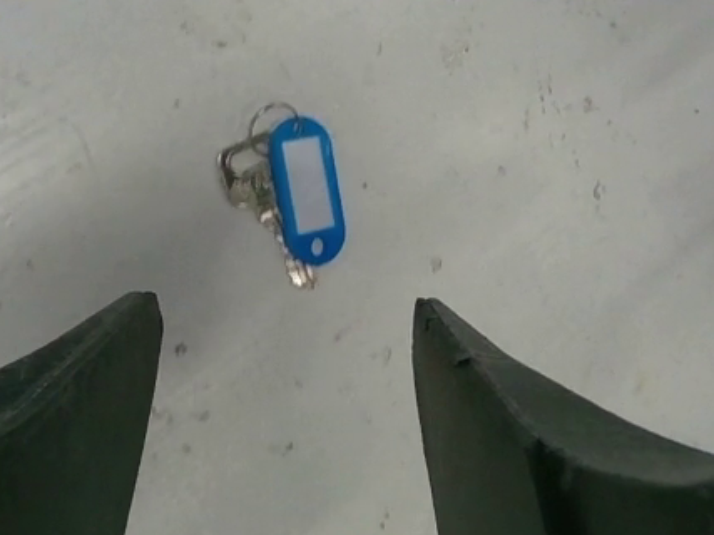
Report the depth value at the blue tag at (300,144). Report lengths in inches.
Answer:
~9.3 inches
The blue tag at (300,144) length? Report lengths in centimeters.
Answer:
~4.9 centimeters
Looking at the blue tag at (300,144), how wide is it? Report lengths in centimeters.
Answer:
~2.2 centimeters
